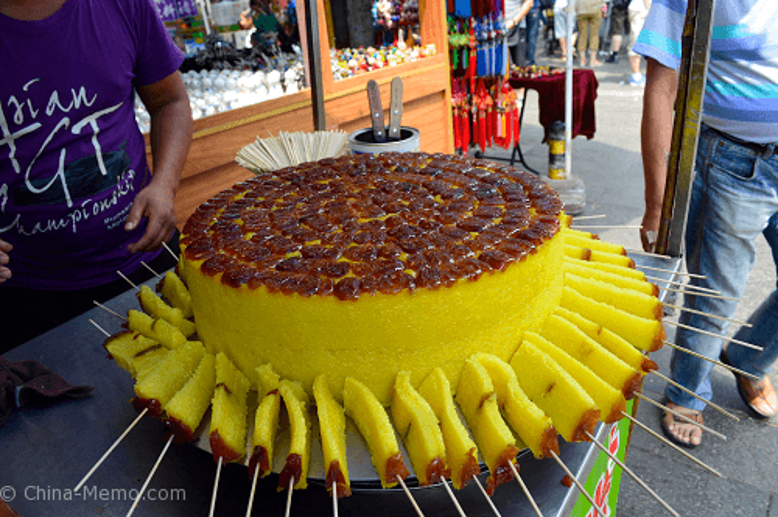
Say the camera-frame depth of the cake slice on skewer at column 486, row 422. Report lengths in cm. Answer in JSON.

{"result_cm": 84.4}

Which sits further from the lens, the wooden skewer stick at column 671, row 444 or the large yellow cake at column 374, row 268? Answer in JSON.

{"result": "large yellow cake"}

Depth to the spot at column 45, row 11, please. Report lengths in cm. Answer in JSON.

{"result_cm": 133.1}

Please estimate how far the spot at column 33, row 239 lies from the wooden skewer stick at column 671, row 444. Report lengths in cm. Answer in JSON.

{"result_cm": 122.3}

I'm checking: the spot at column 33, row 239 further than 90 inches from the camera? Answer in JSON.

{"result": false}

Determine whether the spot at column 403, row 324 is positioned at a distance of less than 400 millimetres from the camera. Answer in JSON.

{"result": false}

